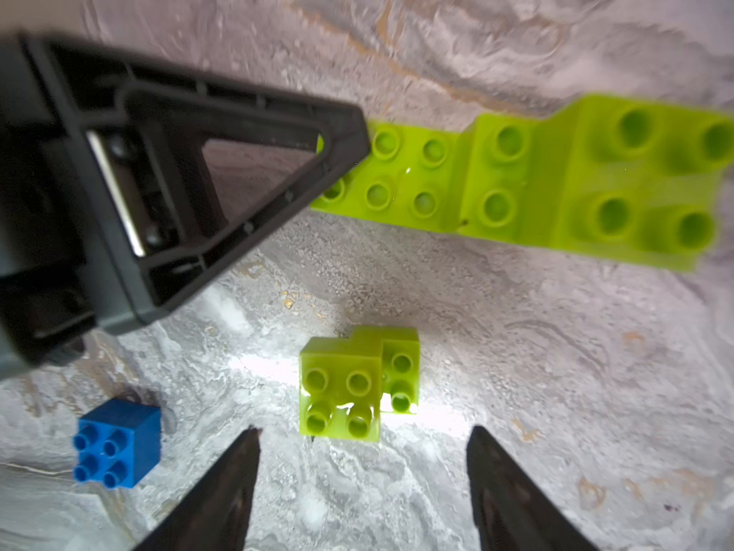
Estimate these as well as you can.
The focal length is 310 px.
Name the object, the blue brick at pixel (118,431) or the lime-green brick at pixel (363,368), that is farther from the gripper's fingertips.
The blue brick
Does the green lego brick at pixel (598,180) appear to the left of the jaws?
No
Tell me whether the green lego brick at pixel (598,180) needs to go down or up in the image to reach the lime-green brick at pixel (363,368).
Down
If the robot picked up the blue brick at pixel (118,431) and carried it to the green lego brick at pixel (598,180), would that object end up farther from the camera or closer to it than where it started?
Closer
